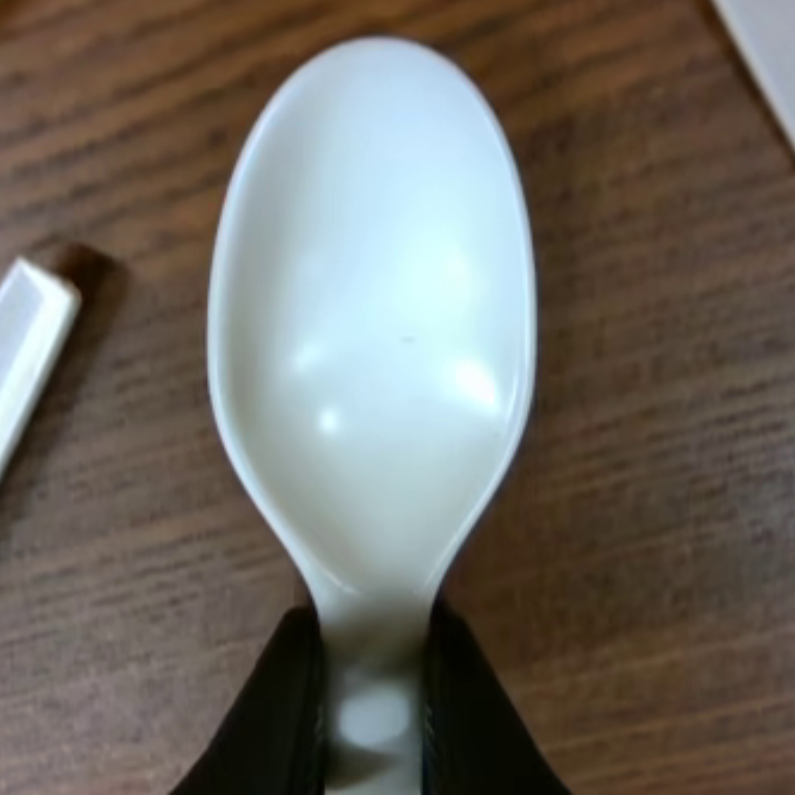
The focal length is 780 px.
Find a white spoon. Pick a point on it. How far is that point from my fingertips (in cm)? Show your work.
Where the fingertips would meet: pixel (370, 647), depth ≈ 9.5 cm
White spoon: pixel (371, 278), depth ≈ 7.7 cm
Ahead = object depth − fingertip depth = 7.7 − 9.5 = -1.8 cm
Right of the fingertips ≈ 0.0 cm
Down from the fingertips ≈ -4.3 cm
Distance = √(ahead² + right² + down²) = √((-1.8)² + 0.0² + (-4.3)²) = 4.7 cm
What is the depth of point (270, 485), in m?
0.084
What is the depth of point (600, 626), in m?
0.095
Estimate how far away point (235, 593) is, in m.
0.096
